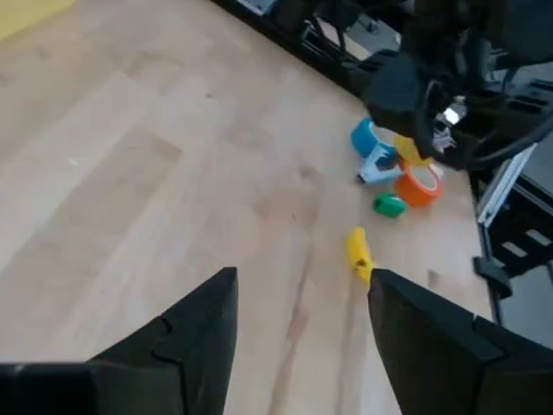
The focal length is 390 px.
The scene depth at the spot at pixel x=540, y=57 is 0.230 metres.
The scene depth at the spot at pixel x=341, y=125 is 0.503 metres.
The scene depth at the spot at pixel x=232, y=158 is 0.371 metres.
The scene depth at the spot at pixel x=123, y=291 is 0.249 metres.
The scene depth at the spot at pixel x=38, y=93 is 0.304 metres.
